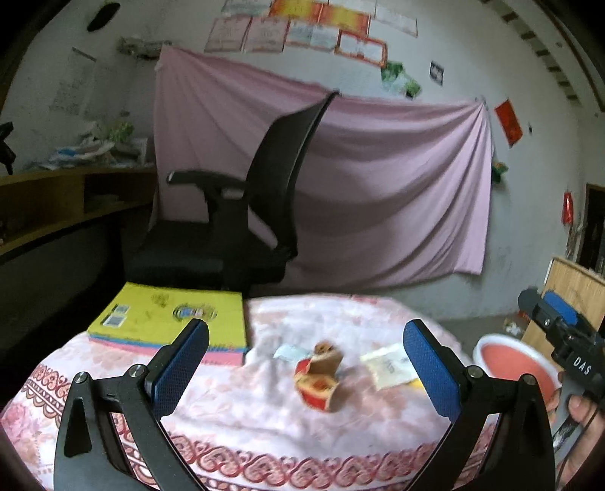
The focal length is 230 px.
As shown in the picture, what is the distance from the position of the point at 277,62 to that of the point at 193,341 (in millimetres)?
1225

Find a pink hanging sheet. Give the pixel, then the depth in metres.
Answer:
(397,189), 1.033 metres

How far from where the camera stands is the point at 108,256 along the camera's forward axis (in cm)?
90.7

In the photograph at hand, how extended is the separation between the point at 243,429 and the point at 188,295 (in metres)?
0.234

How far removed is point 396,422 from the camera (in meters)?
0.163

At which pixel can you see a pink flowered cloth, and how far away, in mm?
(265, 427), 151 mm

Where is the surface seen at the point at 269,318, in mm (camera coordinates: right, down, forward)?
(-46, 86, 306)

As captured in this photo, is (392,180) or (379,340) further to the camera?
(392,180)

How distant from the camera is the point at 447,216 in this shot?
1.107m

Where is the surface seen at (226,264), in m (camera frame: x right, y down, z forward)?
(-0.162, 0.019, 0.473)

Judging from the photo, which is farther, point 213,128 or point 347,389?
point 213,128

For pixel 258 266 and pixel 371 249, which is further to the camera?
pixel 371 249

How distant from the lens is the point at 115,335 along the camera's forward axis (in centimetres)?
19.1

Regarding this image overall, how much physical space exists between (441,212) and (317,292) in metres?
0.791

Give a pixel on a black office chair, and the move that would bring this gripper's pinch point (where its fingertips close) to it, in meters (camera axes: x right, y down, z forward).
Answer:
(257,227), offset (-0.189, -0.151, 0.815)

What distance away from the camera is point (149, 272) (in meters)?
0.425

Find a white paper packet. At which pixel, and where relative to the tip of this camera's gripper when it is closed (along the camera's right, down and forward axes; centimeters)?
(390, 365), offset (10.4, 9.7, 11.2)

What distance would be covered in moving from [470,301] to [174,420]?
6.115 ft

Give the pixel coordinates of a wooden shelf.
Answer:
[57, 208]

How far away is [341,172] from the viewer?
991 mm

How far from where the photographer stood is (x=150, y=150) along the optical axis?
0.800 meters

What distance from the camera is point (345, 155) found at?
97.6 centimetres

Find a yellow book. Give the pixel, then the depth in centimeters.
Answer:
(170, 317), 25.8 centimeters
